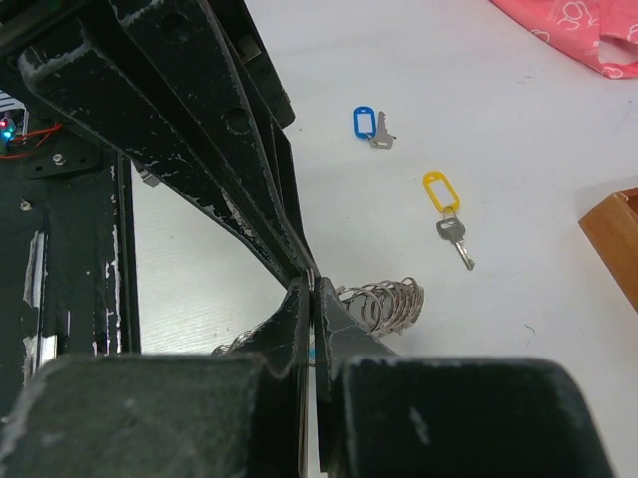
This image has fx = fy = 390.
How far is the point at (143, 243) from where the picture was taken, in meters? 0.344 meters
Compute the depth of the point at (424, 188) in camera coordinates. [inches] 14.8 inches
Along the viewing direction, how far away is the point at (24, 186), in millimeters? 362 millimeters
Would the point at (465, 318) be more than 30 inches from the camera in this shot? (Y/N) N
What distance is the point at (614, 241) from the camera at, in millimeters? 326 millimeters
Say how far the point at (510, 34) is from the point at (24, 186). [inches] 22.7 inches
